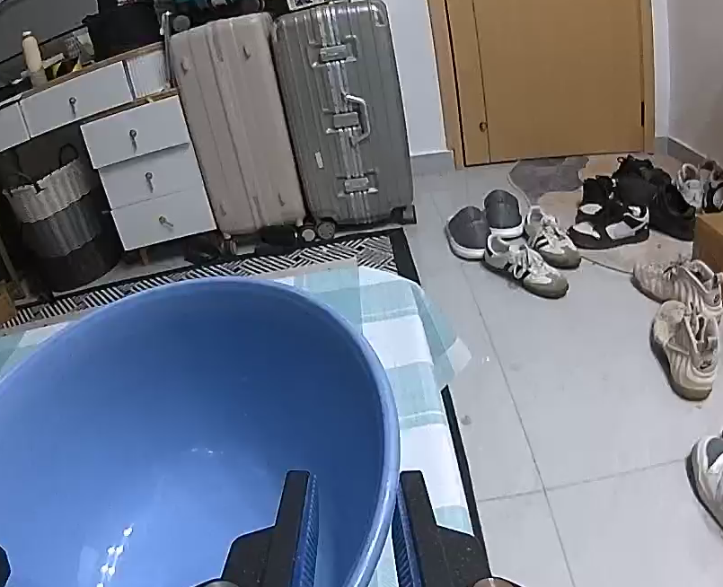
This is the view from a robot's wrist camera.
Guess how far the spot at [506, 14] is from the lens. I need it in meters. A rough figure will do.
2.3
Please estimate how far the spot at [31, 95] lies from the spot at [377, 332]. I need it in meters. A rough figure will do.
1.9
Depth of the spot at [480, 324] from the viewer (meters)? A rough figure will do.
1.5
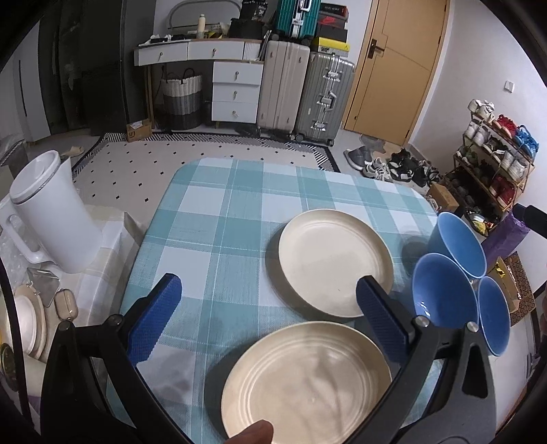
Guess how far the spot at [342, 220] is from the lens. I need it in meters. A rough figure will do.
0.4
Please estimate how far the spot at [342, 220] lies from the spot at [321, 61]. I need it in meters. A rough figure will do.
1.6
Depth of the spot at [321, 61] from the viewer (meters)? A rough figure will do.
1.4
